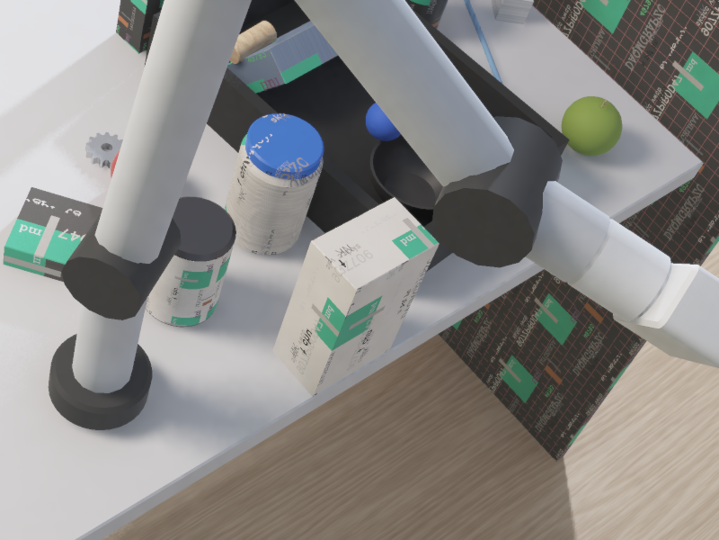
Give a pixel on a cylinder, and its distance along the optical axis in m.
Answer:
(253, 40), 1.437 m

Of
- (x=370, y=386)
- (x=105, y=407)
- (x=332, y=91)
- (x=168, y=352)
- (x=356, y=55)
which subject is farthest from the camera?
(x=370, y=386)

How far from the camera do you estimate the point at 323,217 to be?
1.377 m

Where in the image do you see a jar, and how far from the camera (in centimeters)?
(274, 183), 126.3 centimeters

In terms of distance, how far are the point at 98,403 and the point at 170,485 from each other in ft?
0.310

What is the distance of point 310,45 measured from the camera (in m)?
1.431

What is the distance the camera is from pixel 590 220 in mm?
866

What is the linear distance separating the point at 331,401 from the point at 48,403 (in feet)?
3.972

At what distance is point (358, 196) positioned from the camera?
4.358 ft

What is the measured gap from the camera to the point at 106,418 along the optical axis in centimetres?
116.8

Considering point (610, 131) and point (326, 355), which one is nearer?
point (326, 355)

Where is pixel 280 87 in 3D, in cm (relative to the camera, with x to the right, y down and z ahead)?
(-8.7, -20.1, 149.8)

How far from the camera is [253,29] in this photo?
1.445 m

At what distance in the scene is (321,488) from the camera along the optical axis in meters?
2.264

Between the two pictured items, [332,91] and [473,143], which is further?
[332,91]

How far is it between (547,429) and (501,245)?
1583 mm

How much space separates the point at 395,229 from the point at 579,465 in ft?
4.412

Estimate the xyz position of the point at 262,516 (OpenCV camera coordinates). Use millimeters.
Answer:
(-157, 400, 2206)

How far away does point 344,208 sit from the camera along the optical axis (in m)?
1.347
